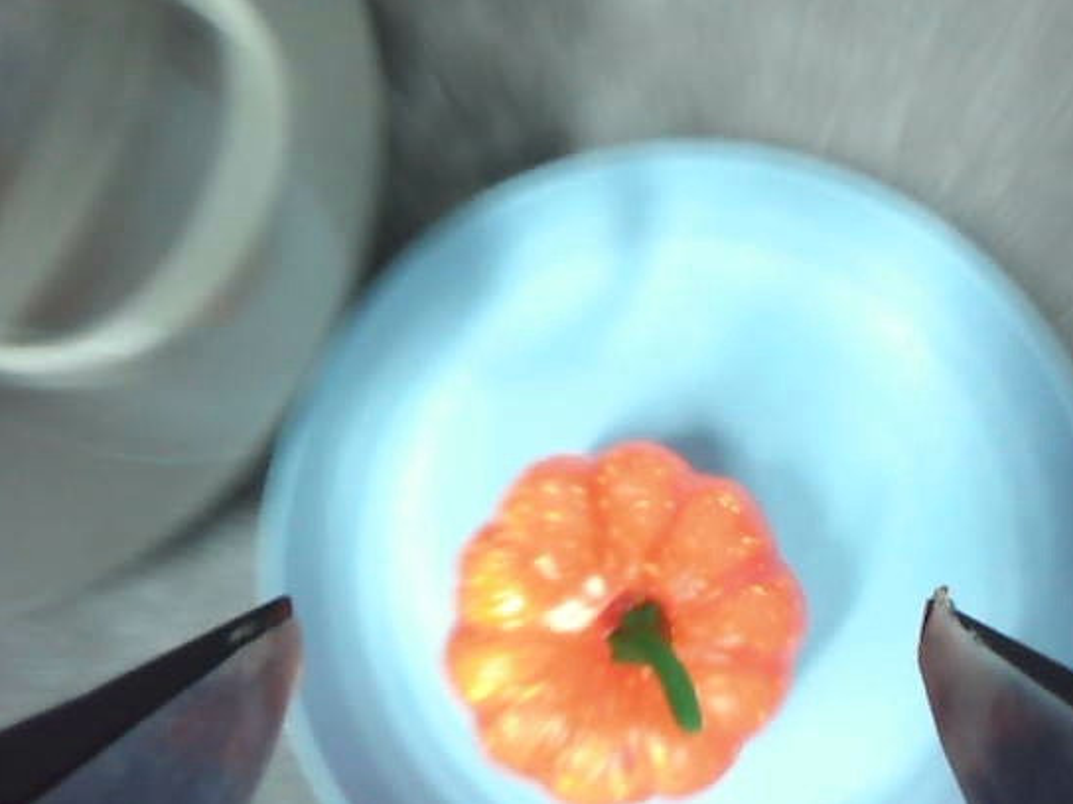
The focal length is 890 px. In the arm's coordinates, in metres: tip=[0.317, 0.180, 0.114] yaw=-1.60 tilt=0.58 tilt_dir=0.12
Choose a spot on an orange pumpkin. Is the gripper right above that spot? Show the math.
Orange pumpkin: at (626, 639)
Going straight down, the gripper lands at: (631, 625)
Offset right in the image ≈ -0.001 m
Offset up in the image ≈ -0.002 m
Image right, in the arm's axes = (cos(yaw), sin(yaw)) = (cos(-1.60), sin(-1.60)) = (-0.029, -1.000)
Image up, in the arm's axes = (-sin(yaw), cos(yaw)) = (1.000, -0.029)
Move = offset right · image right + offset up · image up = -0.001 · (-0.029, -1.000) + (-0.002) · (1.000, -0.029) = (-0.002, 0.001) m
New position = tip + move = (0.317, 0.180) + (-0.002, 0.001) = (0.315, 0.181) m
Length of the move = √((-0.002)² + 0.001²) = 0.002 m
Lined up (within 0.02 m)? 0.002 < 0.02, so yes
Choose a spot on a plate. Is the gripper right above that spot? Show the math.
Plate: at (744, 306)
Going straight down, the gripper lands at: (631, 625)
Offset right in the image ≈ 0.026 m
Offset up in the image ≈ 0.084 m
Image right, in the arm's axes = (cos(yaw), sin(yaw)) = (cos(-1.60), sin(-1.60)) = (-0.029, -1.000)
Image up, in the arm's axes = (-sin(yaw), cos(yaw)) = (1.000, -0.029)
Move = offset right · image right + offset up · image up = 0.026 · (-0.029, -1.000) + 0.084 · (1.000, -0.029) = (0.083, -0.028) m
New position = tip + move = (0.317, 0.180) + (0.083, -0.028) = (0.400, 0.152) m
Length of the move = √(0.083² + (-0.028)²) = 0.088 m
Lined up (within 0.02 m)? 0.088 ≥ 0.02, so no
